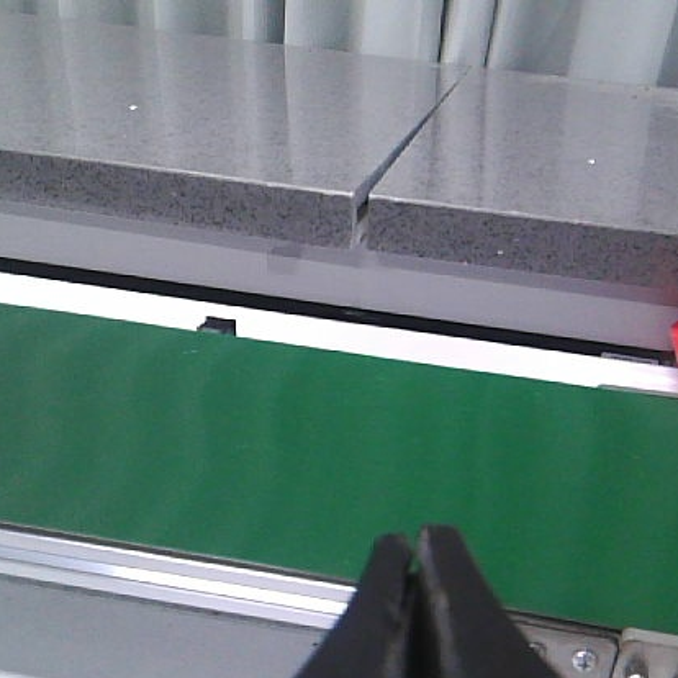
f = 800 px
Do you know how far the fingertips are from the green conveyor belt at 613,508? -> Approximately 7.8 in.
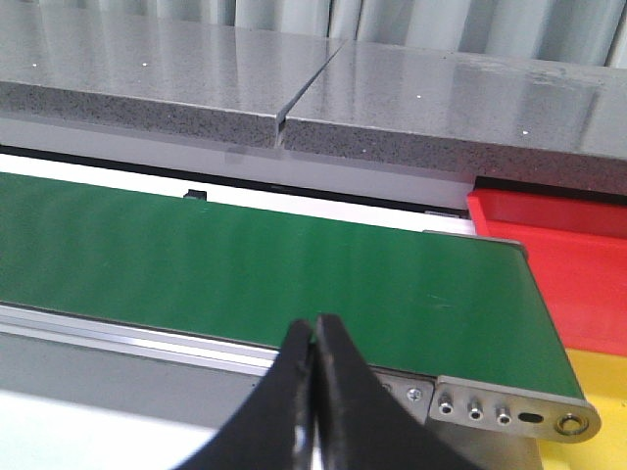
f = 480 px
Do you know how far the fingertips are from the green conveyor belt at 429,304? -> Approximately 7.7 in.
